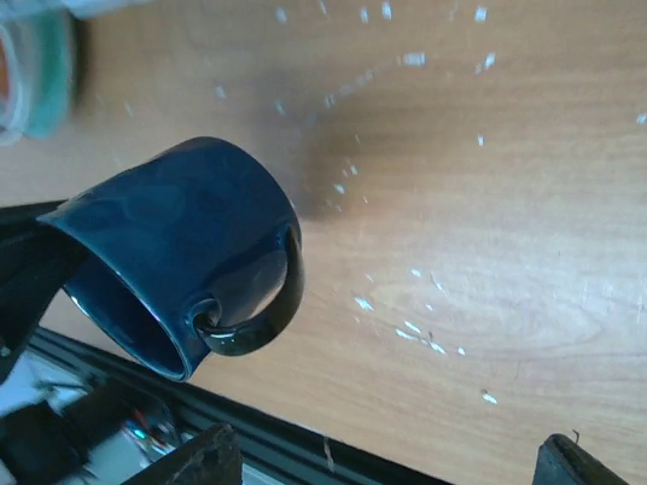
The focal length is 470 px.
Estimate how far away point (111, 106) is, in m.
0.34
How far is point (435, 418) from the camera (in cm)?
29.4
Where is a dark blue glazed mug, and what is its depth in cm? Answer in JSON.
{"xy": [188, 234], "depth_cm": 18.0}
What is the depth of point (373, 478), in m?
0.35
